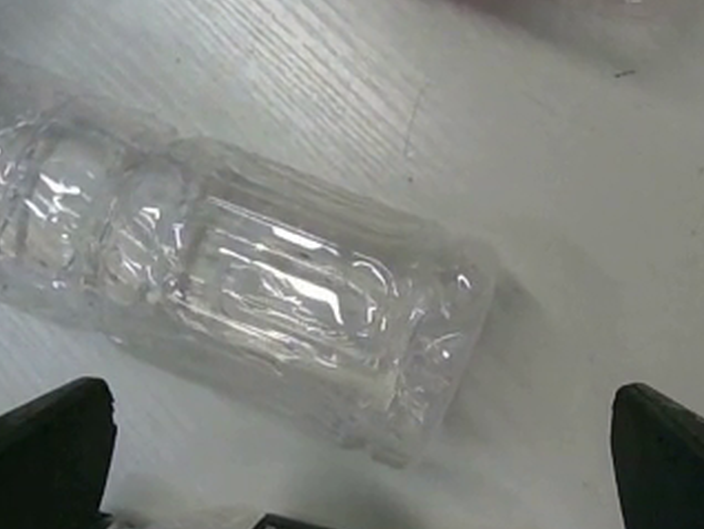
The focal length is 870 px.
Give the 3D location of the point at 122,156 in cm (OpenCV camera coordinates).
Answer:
(-5.9, -2.8, 22.9)

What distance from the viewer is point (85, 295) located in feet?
0.748

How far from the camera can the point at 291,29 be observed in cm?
26.5

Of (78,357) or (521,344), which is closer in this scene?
(521,344)

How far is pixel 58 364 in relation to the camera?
0.277 meters

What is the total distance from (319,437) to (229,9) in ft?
0.435

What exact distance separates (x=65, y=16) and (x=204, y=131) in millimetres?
58

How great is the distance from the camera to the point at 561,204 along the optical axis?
0.828 feet

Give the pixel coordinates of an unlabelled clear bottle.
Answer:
(173, 253)

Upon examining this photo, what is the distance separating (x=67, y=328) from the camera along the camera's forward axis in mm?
276

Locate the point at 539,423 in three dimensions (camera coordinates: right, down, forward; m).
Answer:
(0.055, 0.047, 0.253)

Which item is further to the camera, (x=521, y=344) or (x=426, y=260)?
(x=521, y=344)

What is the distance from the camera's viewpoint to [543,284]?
0.253 m

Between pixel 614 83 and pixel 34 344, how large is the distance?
0.639ft

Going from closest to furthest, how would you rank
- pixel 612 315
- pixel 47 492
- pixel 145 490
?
1. pixel 47 492
2. pixel 612 315
3. pixel 145 490

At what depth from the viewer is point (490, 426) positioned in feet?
0.837

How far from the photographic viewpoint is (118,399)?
0.274 metres

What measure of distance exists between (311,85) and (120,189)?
0.230ft
